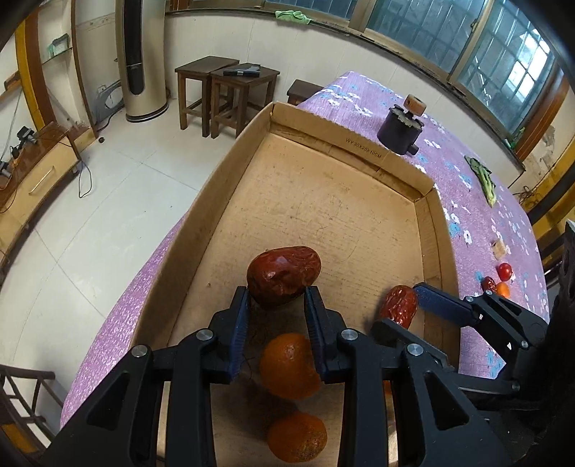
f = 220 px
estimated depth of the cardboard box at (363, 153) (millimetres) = 204
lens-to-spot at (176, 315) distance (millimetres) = 111
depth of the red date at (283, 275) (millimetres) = 110
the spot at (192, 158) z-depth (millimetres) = 1215
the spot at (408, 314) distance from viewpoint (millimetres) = 122
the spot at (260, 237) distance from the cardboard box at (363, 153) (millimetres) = 142
